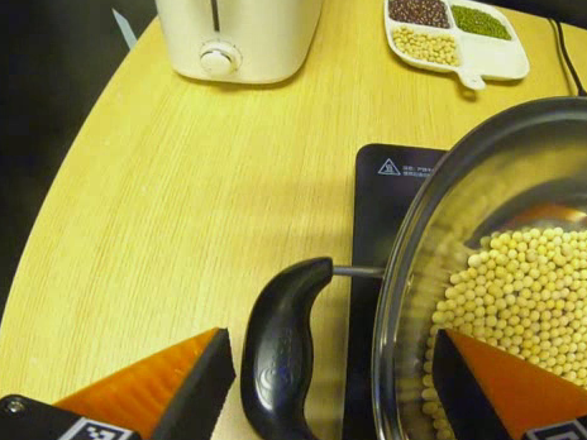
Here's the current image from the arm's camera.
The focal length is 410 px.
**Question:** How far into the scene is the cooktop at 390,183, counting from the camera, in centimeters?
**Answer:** Roughly 23.3 cm from the viewpoint.

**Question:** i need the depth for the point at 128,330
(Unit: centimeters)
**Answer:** It's roughly 23.8 cm from the lens.

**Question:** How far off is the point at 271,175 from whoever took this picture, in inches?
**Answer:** Estimated at 11.6 in.

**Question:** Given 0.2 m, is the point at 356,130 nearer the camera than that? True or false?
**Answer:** False

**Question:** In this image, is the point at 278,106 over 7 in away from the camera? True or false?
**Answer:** True

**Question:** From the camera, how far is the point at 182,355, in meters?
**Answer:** The camera is 0.132 m from the point at 182,355.

